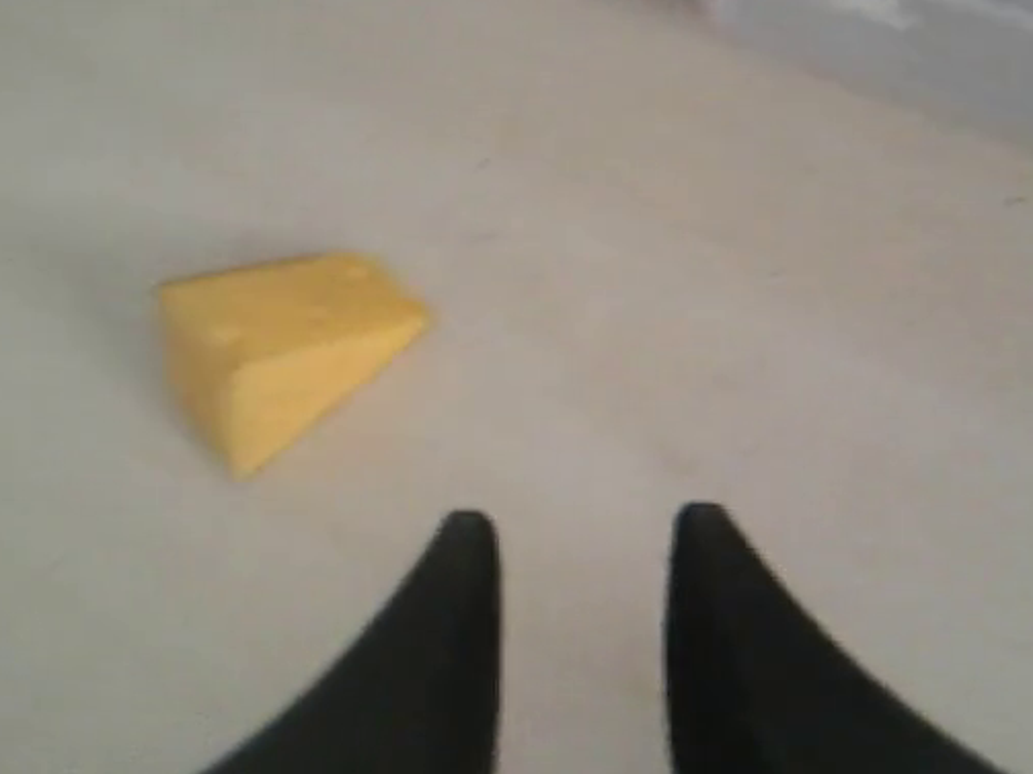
I'm about to grab the yellow sponge at <272, 341>. How wide is it? Roughly is fine. Reply in plain English.
It's about 6 cm across.
Quick one: depth of the yellow sponge at <272, 341>? Roughly is fine. Reply in plain English.
Maybe 25 cm.
